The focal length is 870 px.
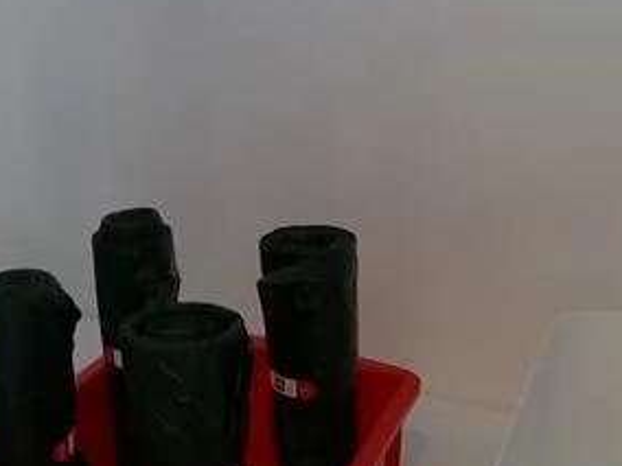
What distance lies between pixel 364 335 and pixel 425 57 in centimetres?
20.0

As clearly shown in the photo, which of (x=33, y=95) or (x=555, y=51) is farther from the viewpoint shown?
(x=33, y=95)

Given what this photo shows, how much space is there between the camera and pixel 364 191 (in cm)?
56.6

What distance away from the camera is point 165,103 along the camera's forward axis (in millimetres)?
605

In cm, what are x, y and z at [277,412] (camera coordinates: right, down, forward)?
(-1.6, 9.2, 44.1)

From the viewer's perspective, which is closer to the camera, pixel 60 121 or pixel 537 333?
pixel 537 333

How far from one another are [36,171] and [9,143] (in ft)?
0.09

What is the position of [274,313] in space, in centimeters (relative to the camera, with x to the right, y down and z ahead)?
(-1.6, 3.9, 41.4)

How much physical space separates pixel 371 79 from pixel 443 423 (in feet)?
0.75

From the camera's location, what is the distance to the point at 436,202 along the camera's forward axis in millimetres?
548

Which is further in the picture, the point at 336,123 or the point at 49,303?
the point at 336,123

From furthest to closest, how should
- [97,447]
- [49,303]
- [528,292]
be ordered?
[528,292]
[97,447]
[49,303]

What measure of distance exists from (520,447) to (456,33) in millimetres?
248

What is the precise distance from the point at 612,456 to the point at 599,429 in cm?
1.8

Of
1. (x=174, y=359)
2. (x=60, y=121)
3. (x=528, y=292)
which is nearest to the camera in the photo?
(x=174, y=359)

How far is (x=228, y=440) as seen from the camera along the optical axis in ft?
1.13

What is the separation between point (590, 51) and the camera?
475 mm

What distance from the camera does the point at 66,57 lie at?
2.047ft

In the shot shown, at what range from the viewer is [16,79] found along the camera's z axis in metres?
0.65

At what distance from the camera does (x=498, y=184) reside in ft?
1.73

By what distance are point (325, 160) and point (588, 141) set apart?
0.17 meters

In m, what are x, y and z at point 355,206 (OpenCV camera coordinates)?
(0.031, -0.017, 0.572)

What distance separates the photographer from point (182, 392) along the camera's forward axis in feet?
1.08
